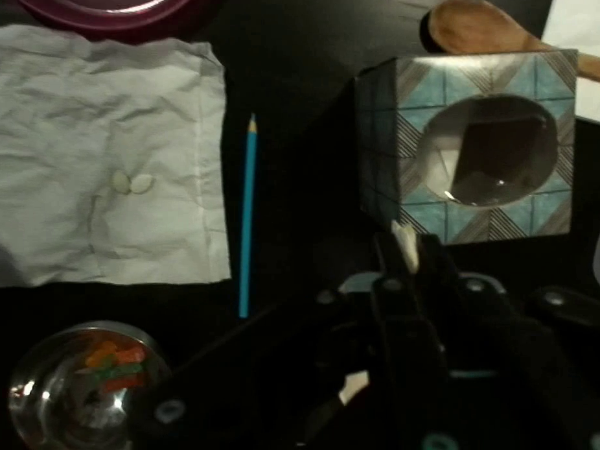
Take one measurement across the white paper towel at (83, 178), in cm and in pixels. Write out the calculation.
True size ≈ 19.1 cm
Endpoints: (80, 37), (86, 281)
Size in the image = √((86 − 80)² + (281 − 37)²) = 244 px
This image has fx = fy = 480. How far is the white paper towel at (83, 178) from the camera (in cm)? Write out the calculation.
Depth = focal length × true size ÷ size in the image = 480 × 19.1 ÷ 244 = 37.6 cm
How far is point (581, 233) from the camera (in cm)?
44.8
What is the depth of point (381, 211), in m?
0.332
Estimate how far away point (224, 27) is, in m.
0.372
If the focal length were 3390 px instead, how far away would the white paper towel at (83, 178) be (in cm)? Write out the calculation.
Depth = focal length × true size ÷ size in the image = 3390 × 19.1 ÷ 244 = 265.4 cm
